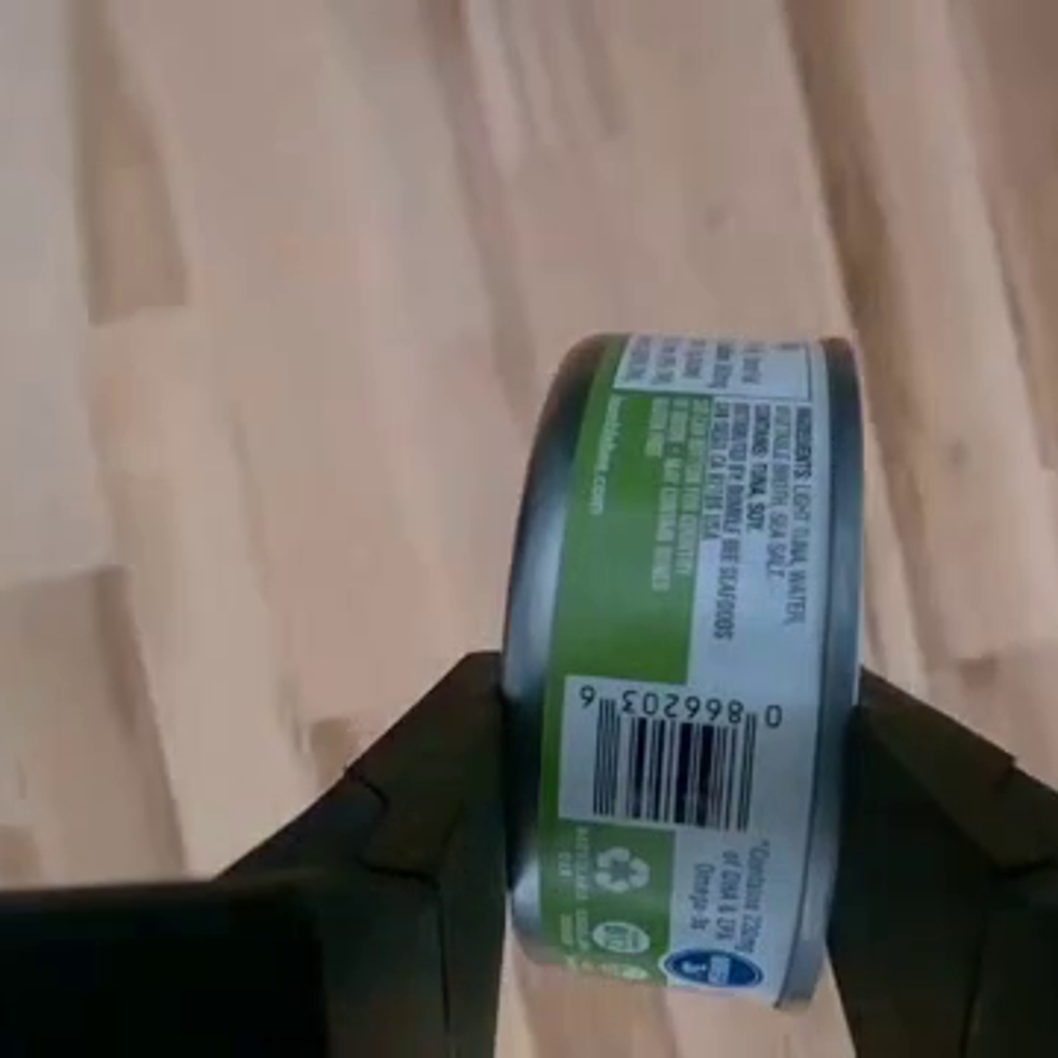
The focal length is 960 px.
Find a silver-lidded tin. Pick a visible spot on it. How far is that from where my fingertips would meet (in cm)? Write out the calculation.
Where the fingertips would meet: pixel (668, 695), depth ≈ 10.9 cm
Silver-lidded tin: pixel (680, 665), depth ≈ 8.7 cm
Ahead = object depth − fingertip depth = 8.7 − 10.9 = -2.2 cm
Right of the fingertips ≈ -0.1 cm
Down from the fingertips ≈ -0.6 cm
Distance = √(ahead² + right² + down²) = √((-2.2)² + (-0.1)² + (-0.6)²) = 2.3 cm
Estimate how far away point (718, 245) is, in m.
0.27
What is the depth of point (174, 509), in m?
0.28
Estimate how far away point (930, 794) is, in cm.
7.0
